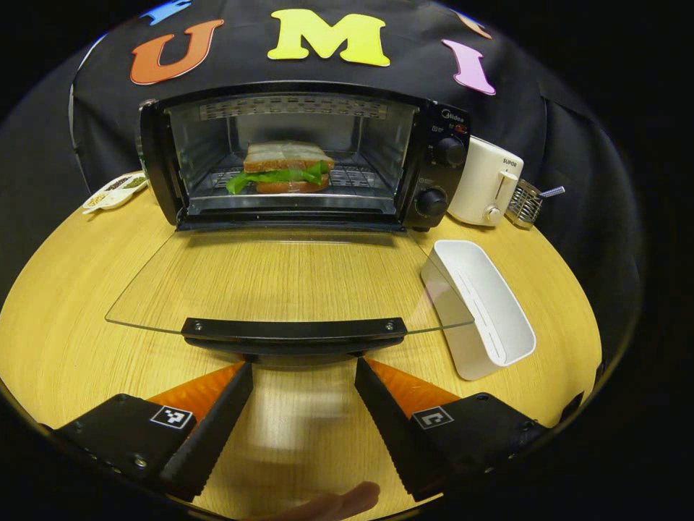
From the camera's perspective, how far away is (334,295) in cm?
21.0

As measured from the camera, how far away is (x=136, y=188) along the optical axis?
28.6 centimetres

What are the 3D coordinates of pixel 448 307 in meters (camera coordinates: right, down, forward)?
(0.090, 0.045, 0.184)

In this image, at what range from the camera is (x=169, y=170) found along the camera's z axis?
17.4cm

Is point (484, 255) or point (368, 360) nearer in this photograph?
point (368, 360)

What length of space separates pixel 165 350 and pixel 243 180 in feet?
0.688

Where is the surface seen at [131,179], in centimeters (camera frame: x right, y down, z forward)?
(-45.5, -21.3, 30.7)

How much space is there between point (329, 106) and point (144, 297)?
331 millimetres

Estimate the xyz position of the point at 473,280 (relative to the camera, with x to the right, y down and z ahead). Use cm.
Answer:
(14.1, 2.3, 22.6)

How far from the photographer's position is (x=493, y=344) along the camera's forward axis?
0.180 metres

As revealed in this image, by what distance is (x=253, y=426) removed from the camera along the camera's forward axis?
0.112 meters

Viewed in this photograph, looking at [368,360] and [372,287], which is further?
[372,287]

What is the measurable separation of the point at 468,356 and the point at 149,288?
307mm

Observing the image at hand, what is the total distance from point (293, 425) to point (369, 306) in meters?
0.131

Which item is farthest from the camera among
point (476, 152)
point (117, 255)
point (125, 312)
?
point (476, 152)

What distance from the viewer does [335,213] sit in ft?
0.818

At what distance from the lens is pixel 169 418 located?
0.151 feet

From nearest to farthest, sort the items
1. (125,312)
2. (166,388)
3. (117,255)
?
(166,388) < (125,312) < (117,255)

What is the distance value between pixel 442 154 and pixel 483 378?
0.244m

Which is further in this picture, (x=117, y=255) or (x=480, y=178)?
(x=480, y=178)

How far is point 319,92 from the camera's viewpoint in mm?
152

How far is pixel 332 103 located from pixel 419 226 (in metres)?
0.208

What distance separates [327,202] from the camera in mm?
245
